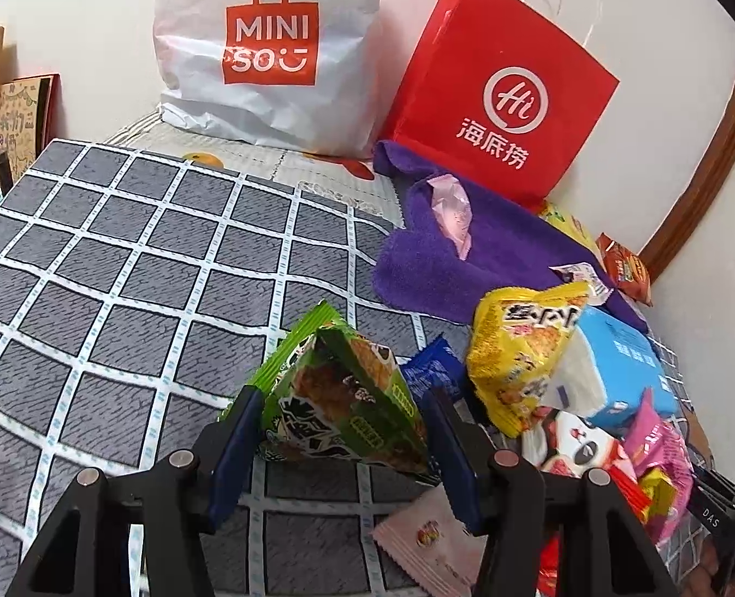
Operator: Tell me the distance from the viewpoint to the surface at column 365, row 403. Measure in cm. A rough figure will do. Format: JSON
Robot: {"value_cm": 9}
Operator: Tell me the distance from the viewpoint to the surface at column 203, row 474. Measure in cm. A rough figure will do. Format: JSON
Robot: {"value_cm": 6}
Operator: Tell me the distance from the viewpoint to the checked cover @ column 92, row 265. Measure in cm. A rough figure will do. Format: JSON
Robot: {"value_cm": 13}
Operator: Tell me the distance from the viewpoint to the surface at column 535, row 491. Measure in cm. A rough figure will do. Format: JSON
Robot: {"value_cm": 6}
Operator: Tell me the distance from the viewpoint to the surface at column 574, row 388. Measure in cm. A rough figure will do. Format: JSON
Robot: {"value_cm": 17}
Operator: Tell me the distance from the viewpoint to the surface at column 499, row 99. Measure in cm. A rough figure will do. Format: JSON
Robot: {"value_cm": 32}
